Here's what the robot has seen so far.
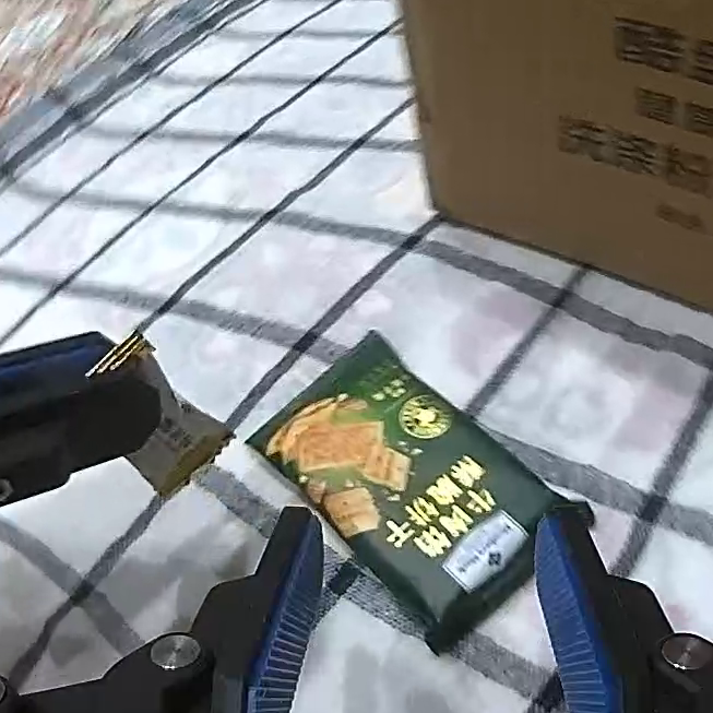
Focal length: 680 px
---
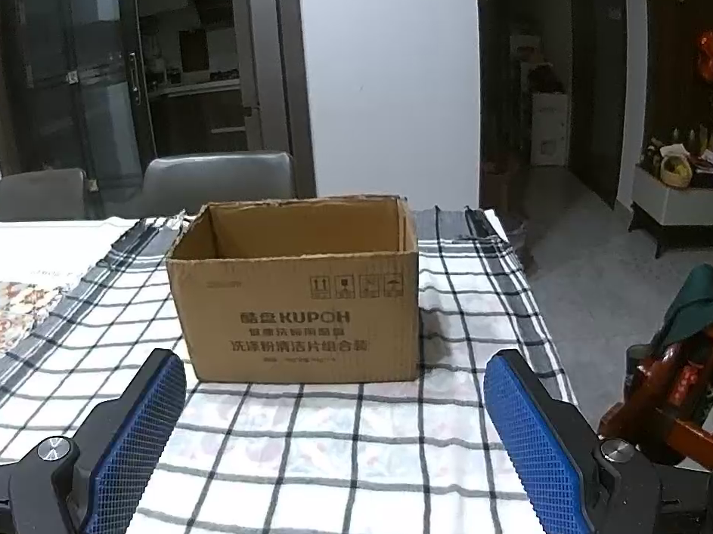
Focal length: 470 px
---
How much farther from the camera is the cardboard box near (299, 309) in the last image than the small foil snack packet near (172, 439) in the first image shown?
11.0 inches.

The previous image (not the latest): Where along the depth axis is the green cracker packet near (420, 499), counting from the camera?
Roughly 6.6 inches.

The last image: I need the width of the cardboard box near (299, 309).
Roughly 9.1 inches.

